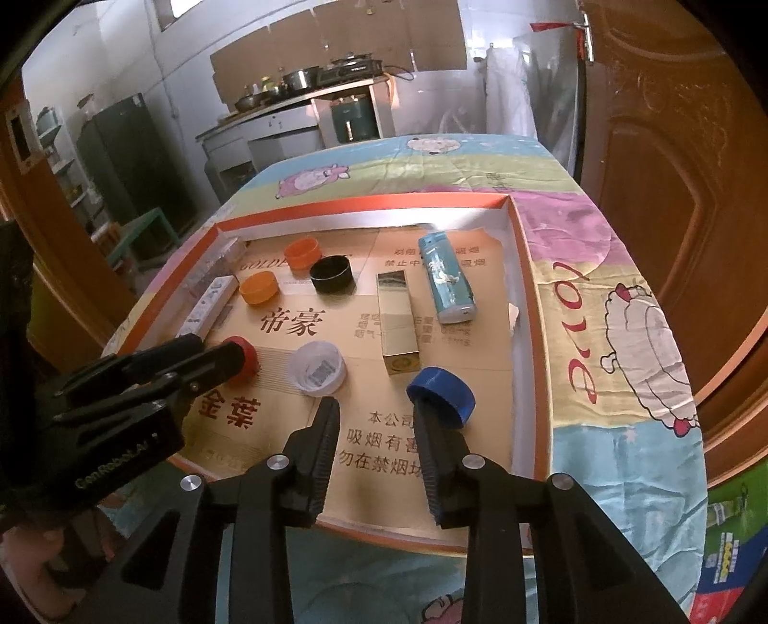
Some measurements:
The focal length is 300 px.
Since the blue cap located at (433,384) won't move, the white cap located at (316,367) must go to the right in the image to meet it.
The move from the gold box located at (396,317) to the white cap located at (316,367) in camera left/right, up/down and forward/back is 0.04 m to the left, 0.03 m down and 0.00 m forward.
